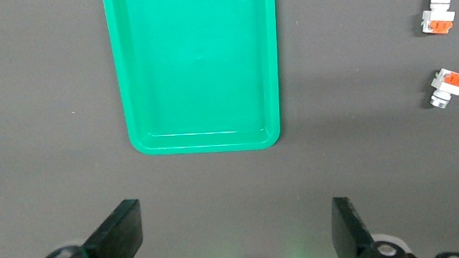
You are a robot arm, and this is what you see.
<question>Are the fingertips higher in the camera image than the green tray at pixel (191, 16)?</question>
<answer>no</answer>
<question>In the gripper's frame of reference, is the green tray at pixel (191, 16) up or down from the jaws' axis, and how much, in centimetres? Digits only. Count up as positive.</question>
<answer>16.0</answer>
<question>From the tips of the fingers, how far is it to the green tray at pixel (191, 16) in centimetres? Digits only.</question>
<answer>43.0</answer>
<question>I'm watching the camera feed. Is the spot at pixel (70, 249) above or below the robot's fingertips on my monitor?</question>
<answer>below</answer>
